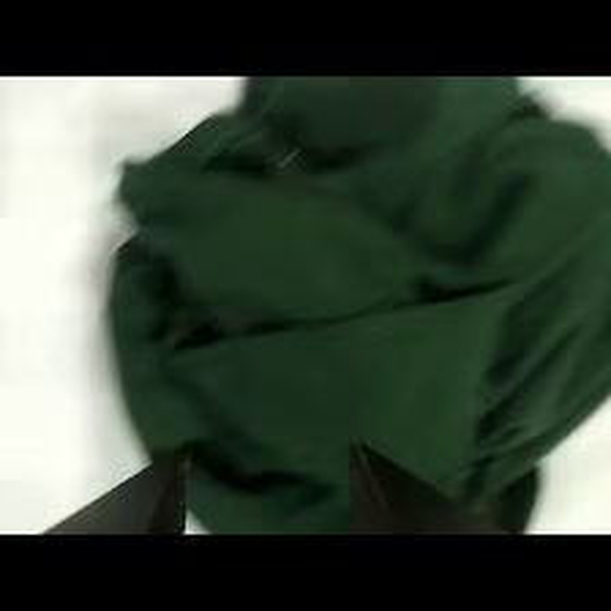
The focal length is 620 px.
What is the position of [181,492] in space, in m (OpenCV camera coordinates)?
(-0.024, 0.044, 0.179)

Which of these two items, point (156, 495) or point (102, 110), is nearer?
point (156, 495)

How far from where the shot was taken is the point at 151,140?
32.7 centimetres

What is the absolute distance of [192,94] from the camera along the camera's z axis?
324mm

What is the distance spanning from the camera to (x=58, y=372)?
320 mm

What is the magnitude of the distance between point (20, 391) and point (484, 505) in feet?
0.826

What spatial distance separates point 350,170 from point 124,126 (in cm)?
11.7

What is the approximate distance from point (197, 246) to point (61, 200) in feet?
0.254

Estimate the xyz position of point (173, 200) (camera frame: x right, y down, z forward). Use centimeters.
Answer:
(-4.6, -6.9, 31.2)

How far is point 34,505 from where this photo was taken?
0.319m

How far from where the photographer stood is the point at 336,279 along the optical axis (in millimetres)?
312

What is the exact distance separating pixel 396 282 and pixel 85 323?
16.0cm

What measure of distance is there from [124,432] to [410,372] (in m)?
0.151

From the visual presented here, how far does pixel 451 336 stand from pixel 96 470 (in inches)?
7.66

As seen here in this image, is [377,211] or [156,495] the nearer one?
[156,495]

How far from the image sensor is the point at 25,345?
0.316 meters

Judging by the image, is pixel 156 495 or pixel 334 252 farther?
pixel 334 252

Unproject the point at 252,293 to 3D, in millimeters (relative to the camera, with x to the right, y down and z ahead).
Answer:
(-6, -23, 308)

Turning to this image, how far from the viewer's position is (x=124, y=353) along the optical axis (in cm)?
31.1

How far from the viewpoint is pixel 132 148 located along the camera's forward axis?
1.070ft

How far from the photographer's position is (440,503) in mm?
148
